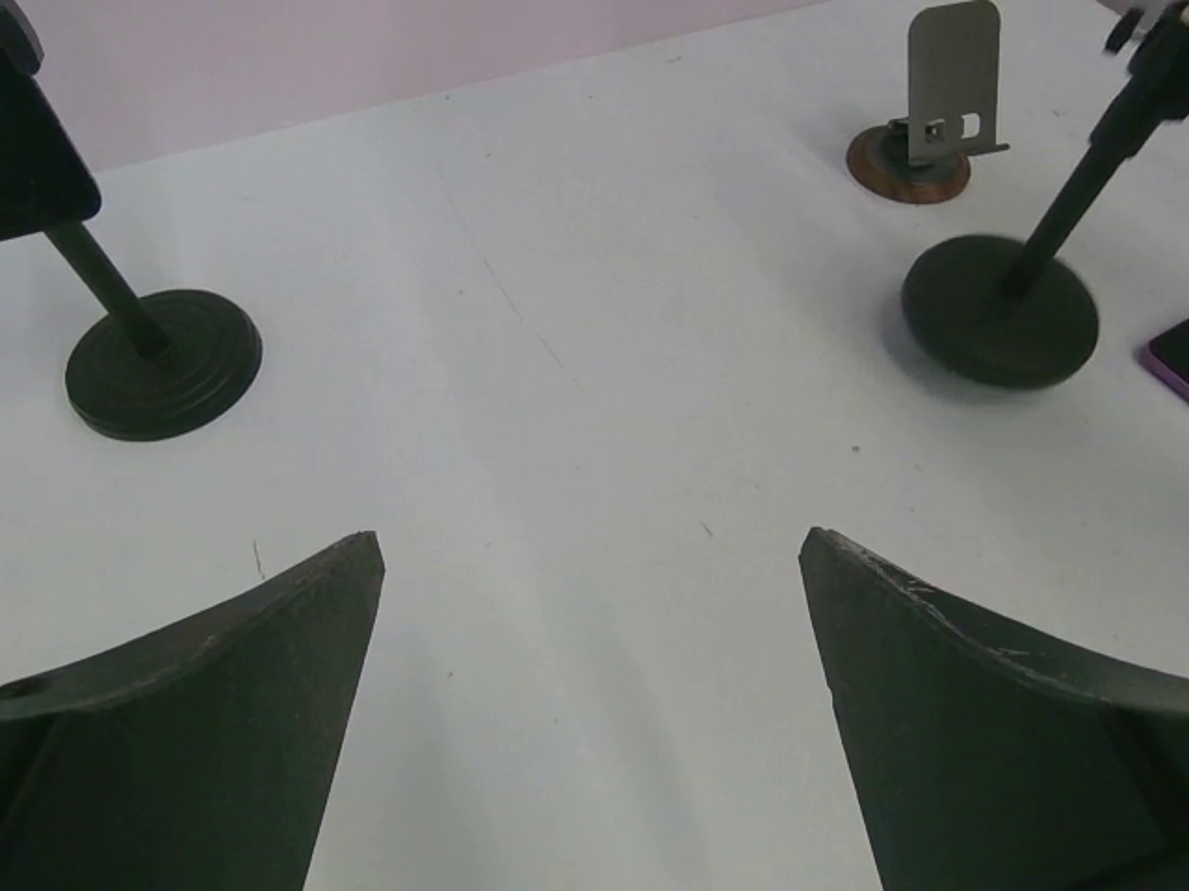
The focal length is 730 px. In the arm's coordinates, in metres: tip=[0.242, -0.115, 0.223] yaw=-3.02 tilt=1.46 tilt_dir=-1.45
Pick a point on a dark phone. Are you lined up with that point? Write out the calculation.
Dark phone: at (47, 186)
Spot straight below the gripper: (602, 751)
Error right in the image ≈ -0.246 m
Error up in the image ≈ 0.212 m
Image right, in the arm's axes = (cos(yaw), sin(yaw)) = (cos(-3.02), sin(-3.02)) = (-0.993, -0.121)
Image up, in the arm's axes = (-sin(yaw), cos(yaw)) = (0.121, -0.993)
Move = error right × image right + error up × image up = -0.246 × (-0.993, -0.121) + 0.212 × (0.121, -0.993) = (0.270, -0.181) m
Target = tip + move = (0.242, -0.115) + (0.270, -0.181) = (0.512, -0.296) m
Length of the move = √(0.270² + (-0.181)²) = 0.325 m
Lined up (within 0.02 m)? 0.325 ≥ 0.02, so no
